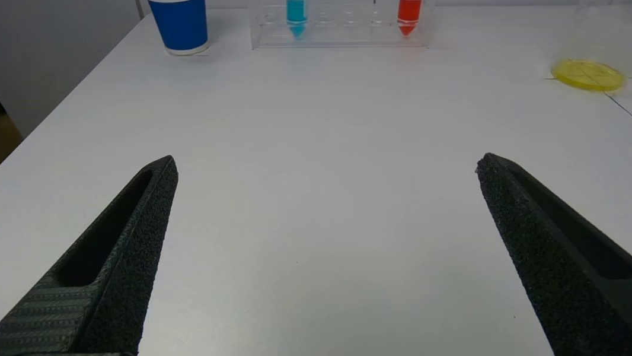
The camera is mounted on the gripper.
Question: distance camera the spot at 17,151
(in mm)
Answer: 350

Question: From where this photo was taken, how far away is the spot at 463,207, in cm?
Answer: 29.6

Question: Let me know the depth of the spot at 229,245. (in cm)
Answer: 26.8

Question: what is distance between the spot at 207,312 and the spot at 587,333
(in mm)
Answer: 201

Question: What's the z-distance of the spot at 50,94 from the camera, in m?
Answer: 0.864

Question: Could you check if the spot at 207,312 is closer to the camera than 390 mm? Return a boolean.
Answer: True

